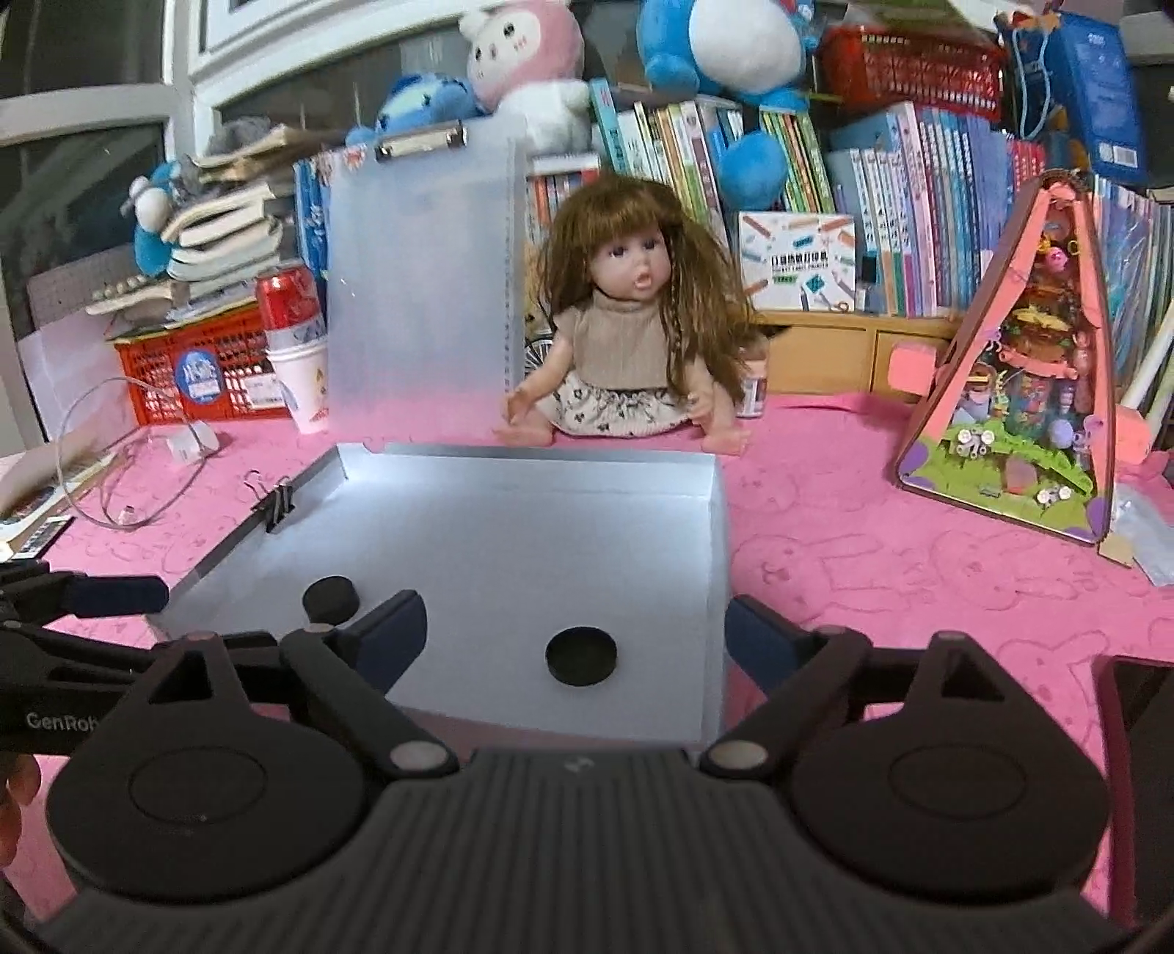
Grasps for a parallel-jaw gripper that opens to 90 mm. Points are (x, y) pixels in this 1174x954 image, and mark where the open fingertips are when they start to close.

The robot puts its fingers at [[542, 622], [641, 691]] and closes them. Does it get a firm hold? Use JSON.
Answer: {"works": true}

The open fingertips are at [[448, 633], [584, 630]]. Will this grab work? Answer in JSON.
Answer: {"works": false, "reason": "slips"}

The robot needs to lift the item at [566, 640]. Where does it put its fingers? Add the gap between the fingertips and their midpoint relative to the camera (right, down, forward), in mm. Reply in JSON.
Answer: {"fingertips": [[508, 660], [655, 652]], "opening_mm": 71, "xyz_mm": [0, 91, 253]}

